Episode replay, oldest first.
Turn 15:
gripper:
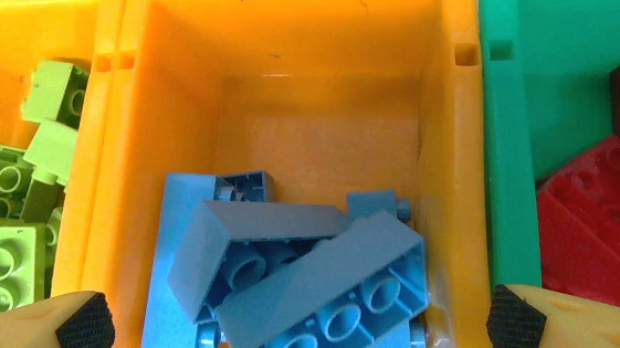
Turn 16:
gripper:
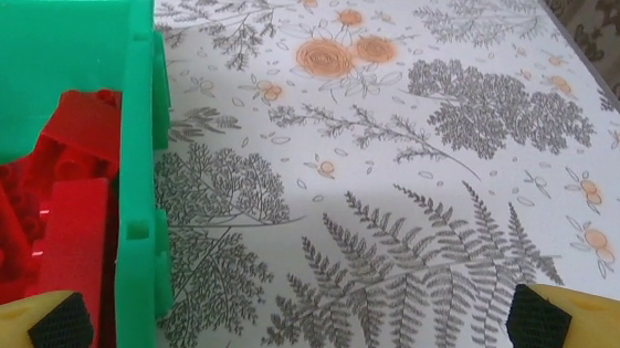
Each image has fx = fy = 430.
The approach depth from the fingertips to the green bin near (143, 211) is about 4.2 centimeters.
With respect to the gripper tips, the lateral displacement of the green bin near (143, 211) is 4.8 centimeters left.
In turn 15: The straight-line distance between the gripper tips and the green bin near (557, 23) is 13.7 centimeters.
